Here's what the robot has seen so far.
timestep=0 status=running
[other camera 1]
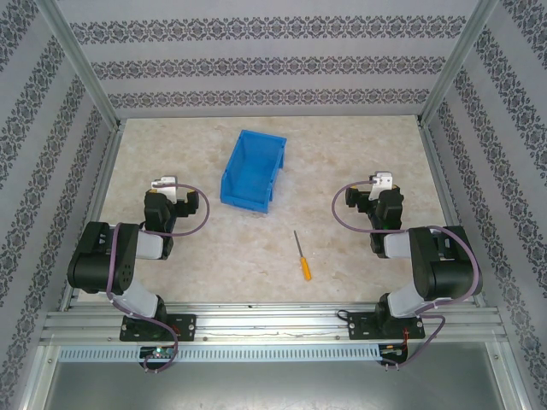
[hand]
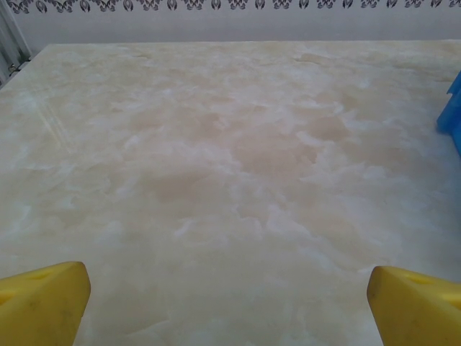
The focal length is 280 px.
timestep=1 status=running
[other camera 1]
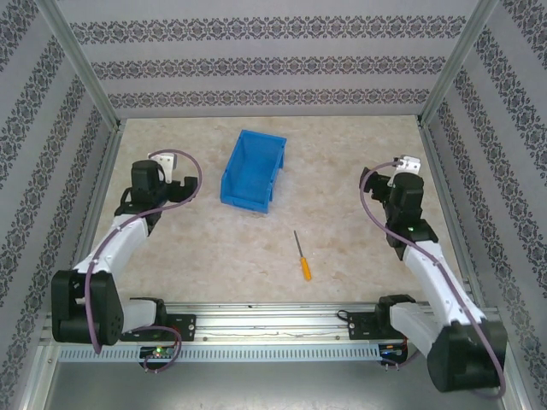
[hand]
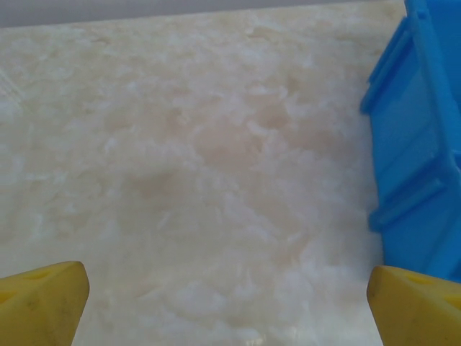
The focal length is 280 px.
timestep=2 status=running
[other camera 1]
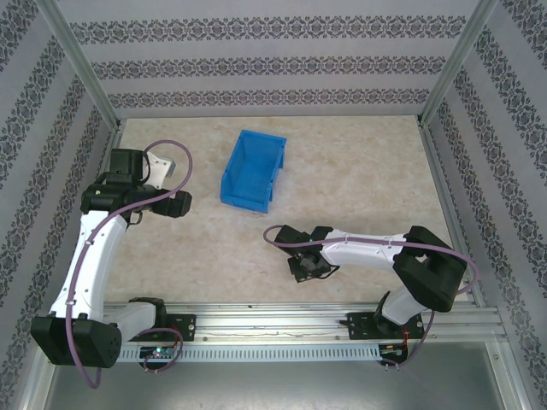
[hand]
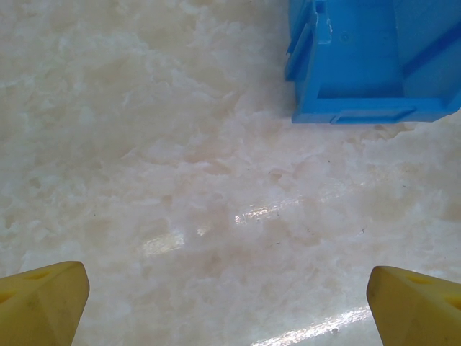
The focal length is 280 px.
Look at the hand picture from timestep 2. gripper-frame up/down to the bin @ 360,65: Up by 4.3 centimeters
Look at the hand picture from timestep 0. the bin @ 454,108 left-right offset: Right by 19.2 centimeters
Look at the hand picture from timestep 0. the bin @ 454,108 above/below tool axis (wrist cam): Up by 1.9 centimeters
